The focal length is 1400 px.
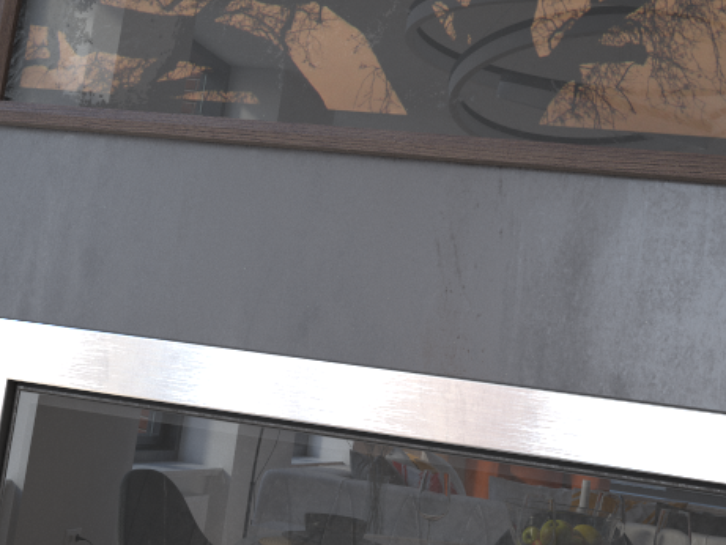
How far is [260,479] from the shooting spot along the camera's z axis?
1.58m

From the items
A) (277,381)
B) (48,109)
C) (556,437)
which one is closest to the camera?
(556,437)

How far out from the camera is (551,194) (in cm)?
151

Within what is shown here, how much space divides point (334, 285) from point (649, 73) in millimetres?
416

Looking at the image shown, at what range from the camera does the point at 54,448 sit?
1.66m

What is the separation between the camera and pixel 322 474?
156 centimetres

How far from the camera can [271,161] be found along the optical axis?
1.61m

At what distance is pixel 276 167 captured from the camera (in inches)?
63.2

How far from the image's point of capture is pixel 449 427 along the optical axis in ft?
4.95

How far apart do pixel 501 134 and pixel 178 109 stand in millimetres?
388

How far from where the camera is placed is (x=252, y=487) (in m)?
1.58

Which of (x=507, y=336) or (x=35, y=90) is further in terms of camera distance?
(x=35, y=90)

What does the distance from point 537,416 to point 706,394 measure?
0.17 m

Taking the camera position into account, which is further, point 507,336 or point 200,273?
point 200,273

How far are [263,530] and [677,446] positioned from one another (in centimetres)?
46

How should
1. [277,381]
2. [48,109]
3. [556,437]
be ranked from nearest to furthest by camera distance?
[556,437] → [277,381] → [48,109]

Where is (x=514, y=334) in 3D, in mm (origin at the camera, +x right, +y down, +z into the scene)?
(162, 66, 1504)

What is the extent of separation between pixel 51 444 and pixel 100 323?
0.15 meters

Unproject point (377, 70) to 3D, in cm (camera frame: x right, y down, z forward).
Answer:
(2, -23, 157)

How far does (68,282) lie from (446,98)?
0.50 metres

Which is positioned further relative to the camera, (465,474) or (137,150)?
(137,150)

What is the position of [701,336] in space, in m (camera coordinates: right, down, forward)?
(0.35, 0.06, 1.45)

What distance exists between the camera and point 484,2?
5.05ft
